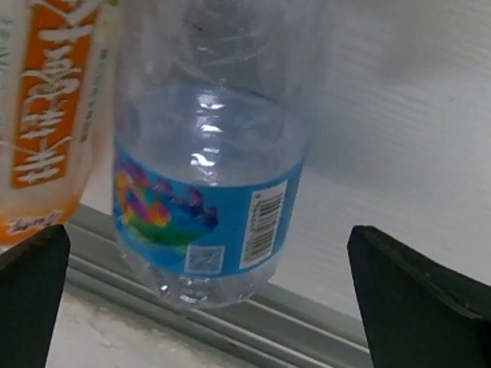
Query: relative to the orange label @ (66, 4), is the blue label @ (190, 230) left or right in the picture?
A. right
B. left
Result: A
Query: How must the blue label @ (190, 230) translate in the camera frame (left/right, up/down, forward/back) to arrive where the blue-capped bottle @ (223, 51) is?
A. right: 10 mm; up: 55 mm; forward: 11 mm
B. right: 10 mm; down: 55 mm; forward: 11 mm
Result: A
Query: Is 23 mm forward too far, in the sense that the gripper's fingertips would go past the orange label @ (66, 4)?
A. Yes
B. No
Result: B
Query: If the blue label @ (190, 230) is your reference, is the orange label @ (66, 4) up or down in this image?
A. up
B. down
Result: A
